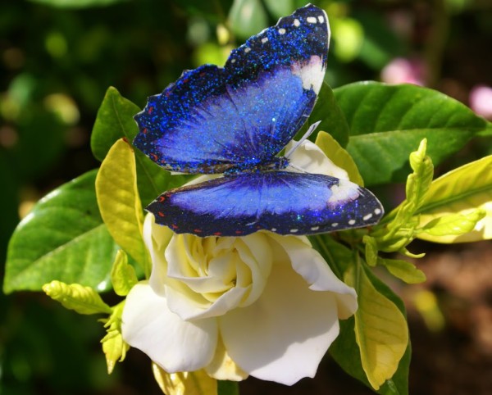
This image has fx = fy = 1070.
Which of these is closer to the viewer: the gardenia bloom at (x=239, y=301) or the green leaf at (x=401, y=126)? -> That's the gardenia bloom.
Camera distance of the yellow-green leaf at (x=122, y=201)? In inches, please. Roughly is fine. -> Its depth is about 13 inches.
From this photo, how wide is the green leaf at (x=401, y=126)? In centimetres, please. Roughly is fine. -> I'd put it at 3 centimetres.
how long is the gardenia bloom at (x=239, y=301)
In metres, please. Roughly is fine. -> My estimate is 0.07 metres.
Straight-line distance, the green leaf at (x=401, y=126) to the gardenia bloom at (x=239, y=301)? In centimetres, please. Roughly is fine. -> I'd say 11 centimetres.
